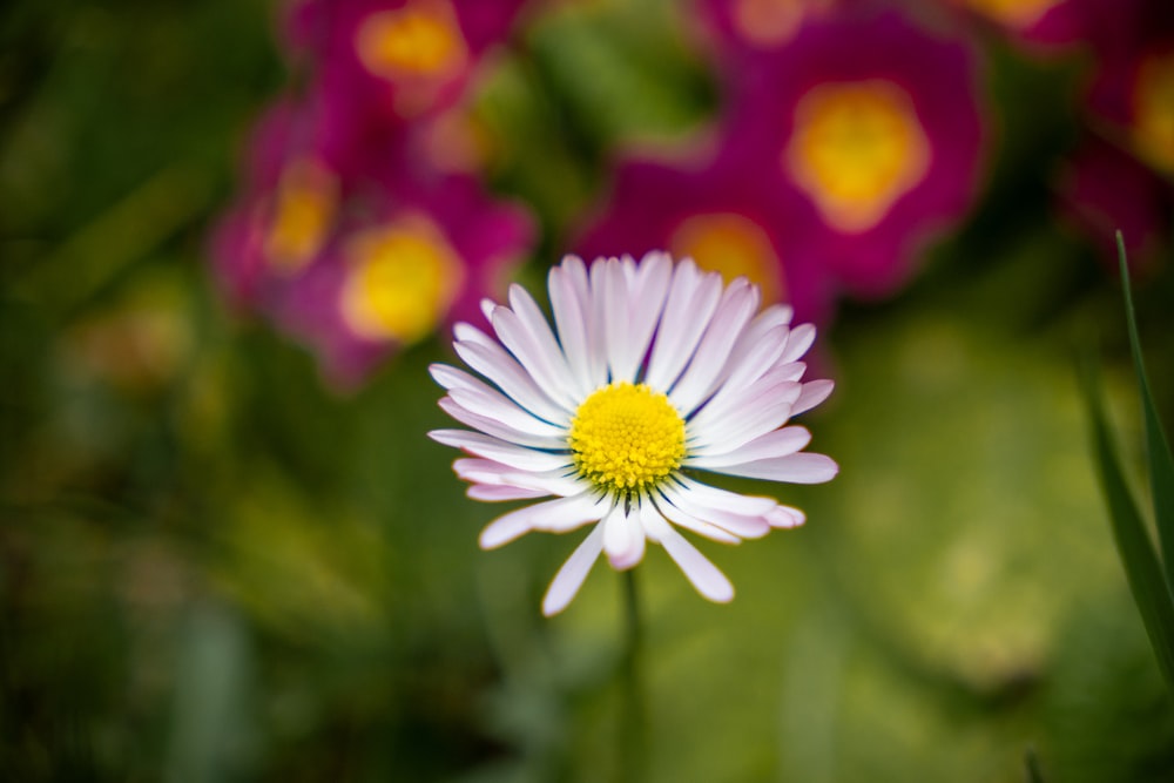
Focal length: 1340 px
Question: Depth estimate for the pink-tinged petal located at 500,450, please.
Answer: 8 centimetres

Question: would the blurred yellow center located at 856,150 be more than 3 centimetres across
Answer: no

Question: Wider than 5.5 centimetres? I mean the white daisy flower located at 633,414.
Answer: no

